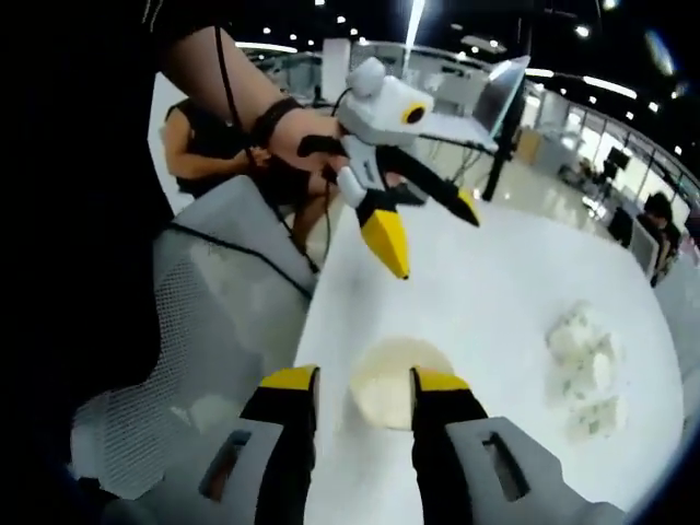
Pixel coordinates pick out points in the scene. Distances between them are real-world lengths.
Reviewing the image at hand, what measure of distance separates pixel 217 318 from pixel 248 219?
11.2cm

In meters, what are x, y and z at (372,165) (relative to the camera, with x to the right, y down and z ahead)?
(0.009, -0.086, 0.186)

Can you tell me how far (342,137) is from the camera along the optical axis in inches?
7.58

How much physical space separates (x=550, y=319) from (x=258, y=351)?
42.1 cm

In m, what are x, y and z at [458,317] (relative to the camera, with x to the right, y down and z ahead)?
(0.127, 0.067, 0.281)

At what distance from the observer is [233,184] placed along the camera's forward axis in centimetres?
21.2

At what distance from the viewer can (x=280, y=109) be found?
0.654 feet

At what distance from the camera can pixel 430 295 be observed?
0.31m

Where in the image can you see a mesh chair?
(208, 317)

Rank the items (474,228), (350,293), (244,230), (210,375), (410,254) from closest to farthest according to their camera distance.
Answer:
1. (210,375)
2. (244,230)
3. (350,293)
4. (410,254)
5. (474,228)

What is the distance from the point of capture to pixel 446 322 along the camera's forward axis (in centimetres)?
27.6

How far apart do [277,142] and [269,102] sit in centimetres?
5.3

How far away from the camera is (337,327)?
266mm

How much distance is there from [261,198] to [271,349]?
17.7cm

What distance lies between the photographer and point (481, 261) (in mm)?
359

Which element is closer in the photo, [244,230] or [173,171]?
[244,230]

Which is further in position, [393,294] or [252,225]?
[393,294]

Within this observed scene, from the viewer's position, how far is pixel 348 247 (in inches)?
14.36
